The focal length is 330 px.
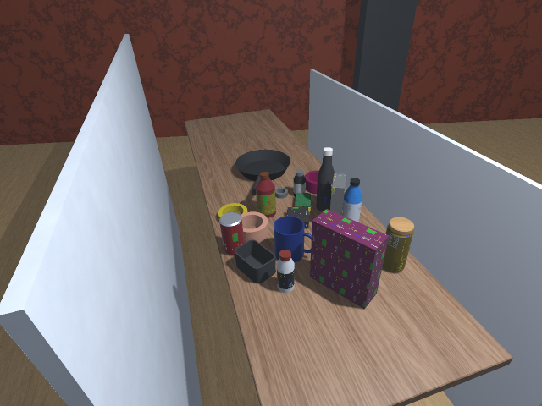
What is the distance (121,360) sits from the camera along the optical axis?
1.520ft

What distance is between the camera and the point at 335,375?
691 millimetres

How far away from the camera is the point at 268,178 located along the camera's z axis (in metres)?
1.088

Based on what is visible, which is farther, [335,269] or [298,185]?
[298,185]

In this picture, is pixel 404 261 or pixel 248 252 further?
pixel 248 252

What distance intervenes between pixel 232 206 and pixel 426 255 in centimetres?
83.0

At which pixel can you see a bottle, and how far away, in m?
[285, 271], 0.831 m

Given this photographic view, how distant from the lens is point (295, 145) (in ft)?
5.407

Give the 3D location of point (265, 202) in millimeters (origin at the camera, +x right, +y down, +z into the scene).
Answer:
(-19, -1, 1115)

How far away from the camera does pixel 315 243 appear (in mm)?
836

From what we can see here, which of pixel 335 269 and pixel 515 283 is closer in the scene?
pixel 335 269

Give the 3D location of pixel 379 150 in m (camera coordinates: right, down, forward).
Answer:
(0.508, -0.243, 1.524)

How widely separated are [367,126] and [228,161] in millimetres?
692

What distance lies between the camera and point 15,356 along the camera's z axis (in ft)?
5.414

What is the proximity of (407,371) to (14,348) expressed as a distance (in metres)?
1.936

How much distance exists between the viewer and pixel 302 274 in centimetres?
92.8

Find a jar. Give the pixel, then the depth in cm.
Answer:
[398, 244], 85.6 cm

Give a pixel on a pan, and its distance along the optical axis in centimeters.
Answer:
[262,164], 148.0 centimeters

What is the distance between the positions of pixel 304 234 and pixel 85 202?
1.977 feet

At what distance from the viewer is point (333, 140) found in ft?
6.453
